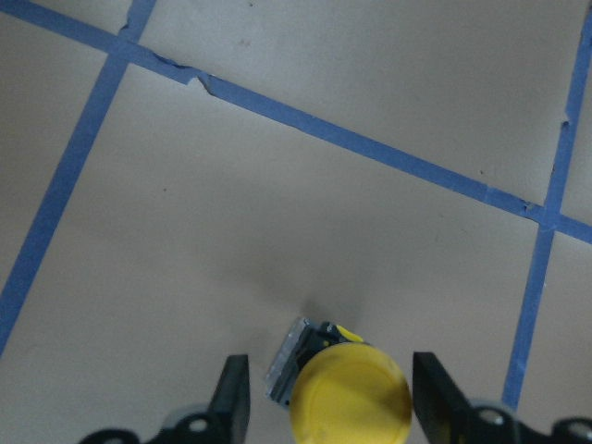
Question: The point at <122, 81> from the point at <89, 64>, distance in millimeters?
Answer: 18 mm

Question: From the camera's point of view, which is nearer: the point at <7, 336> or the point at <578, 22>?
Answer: the point at <7, 336>

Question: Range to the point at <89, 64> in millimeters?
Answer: 209 mm

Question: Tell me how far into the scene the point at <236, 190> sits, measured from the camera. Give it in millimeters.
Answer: 212 mm

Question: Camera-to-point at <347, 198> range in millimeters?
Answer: 221 mm

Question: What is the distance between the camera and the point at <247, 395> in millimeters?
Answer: 149 mm

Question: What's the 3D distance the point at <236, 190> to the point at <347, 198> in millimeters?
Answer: 57 mm

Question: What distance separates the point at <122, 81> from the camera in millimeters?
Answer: 210 mm

